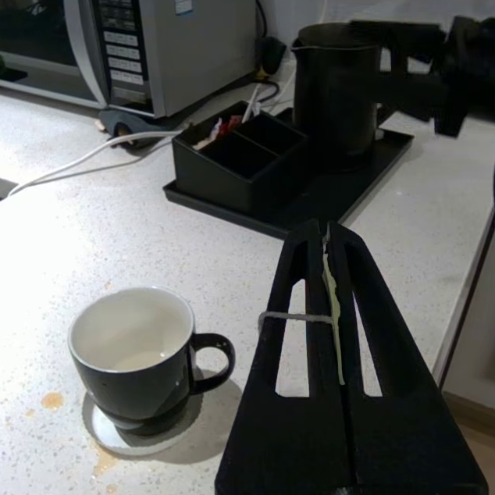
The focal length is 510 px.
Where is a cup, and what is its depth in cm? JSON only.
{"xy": [134, 342], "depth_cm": 40.4}
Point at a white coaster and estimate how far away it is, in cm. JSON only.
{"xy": [124, 443], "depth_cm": 40.8}
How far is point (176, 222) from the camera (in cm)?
65.4
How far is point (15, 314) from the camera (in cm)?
51.8
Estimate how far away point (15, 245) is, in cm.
60.8
